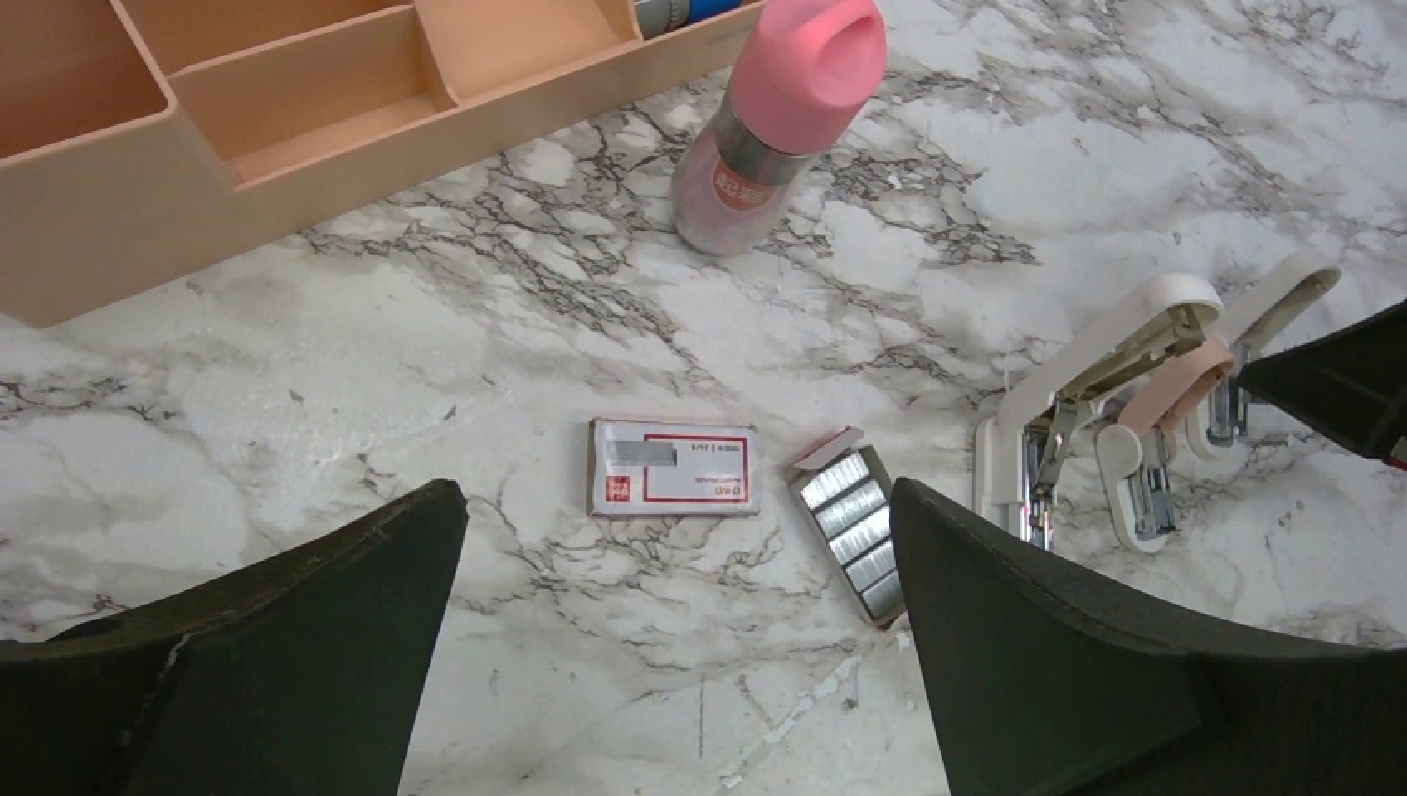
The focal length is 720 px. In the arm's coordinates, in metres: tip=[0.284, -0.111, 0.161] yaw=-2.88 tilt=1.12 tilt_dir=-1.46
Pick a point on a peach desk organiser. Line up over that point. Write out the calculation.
Peach desk organiser: at (153, 131)
Spot straight below the gripper: (582, 535)
Gap right in the picture ≈ -0.131 m
Gap up in the picture ≈ 0.102 m
Picture right, in the arm's axes = (cos(yaw), sin(yaw)) = (cos(-2.88), sin(-2.88)) = (-0.966, -0.259)
Picture up, in the arm's axes = (-sin(yaw), cos(yaw)) = (0.259, -0.966)
Move = gap right × picture right + gap up × picture up = -0.131 × (-0.966, -0.259) + 0.102 × (0.259, -0.966) = (0.153, -0.065) m
New position = tip + move = (0.284, -0.111) + (0.153, -0.065) = (0.437, -0.176) m
Length of the move = √(0.153² + (-0.065)²) = 0.166 m
Lined up to begin with (within 0.02 m)? 0.166 ≥ 0.02, so no
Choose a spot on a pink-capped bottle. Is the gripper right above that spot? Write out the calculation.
Pink-capped bottle: at (808, 73)
Spot straight below the gripper: (582, 535)
Gap right in the picture ≈ 0.044 m
Gap up in the picture ≈ 0.124 m
Picture right, in the arm's axes = (cos(yaw), sin(yaw)) = (cos(-2.88), sin(-2.88)) = (-0.966, -0.259)
Picture up, in the arm's axes = (-sin(yaw), cos(yaw)) = (0.259, -0.966)
Move = gap right × picture right + gap up × picture up = 0.044 × (-0.966, -0.259) + 0.124 × (0.259, -0.966) = (-0.010, -0.131) m
New position = tip + move = (0.284, -0.111) + (-0.010, -0.131) = (0.274, -0.242) m
Length of the move = √((-0.010)² + (-0.131)²) = 0.131 m
Lined up (within 0.02 m)? 0.131 ≥ 0.02, so no
